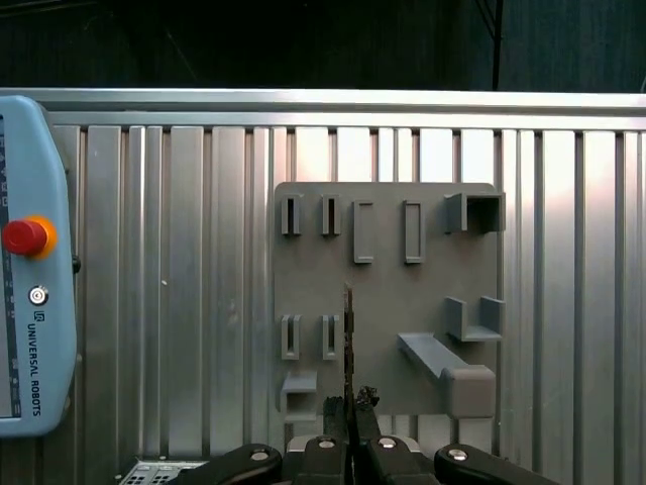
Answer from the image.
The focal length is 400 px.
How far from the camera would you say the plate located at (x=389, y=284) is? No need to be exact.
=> Roughly 37 cm.
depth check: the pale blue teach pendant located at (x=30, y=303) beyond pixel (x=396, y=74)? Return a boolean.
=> False
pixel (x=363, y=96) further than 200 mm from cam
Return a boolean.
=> True
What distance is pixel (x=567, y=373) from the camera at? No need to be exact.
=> Somewhere near 38 cm.
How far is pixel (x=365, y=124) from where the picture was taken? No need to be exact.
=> The camera is 38 cm from pixel (x=365, y=124).
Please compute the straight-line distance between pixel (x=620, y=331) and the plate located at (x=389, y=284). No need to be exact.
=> About 23 cm.
